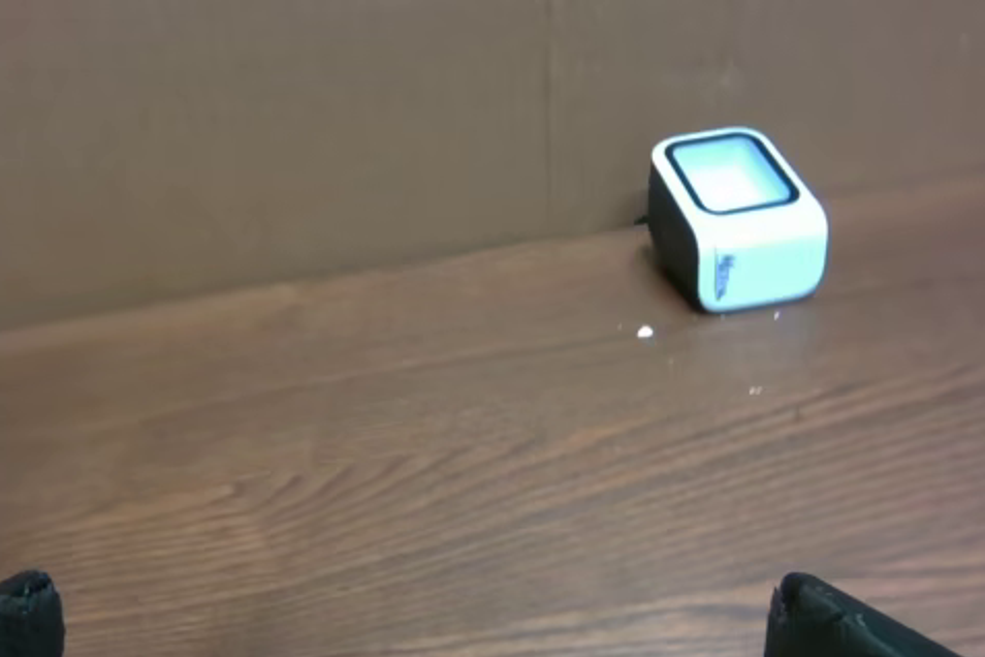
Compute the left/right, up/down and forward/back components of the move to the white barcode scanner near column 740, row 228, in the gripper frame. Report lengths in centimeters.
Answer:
right: 22.0 / down: 3.5 / forward: 36.7
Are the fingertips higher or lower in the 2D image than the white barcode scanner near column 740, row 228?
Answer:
Lower
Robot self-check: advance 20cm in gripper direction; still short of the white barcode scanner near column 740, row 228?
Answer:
Yes
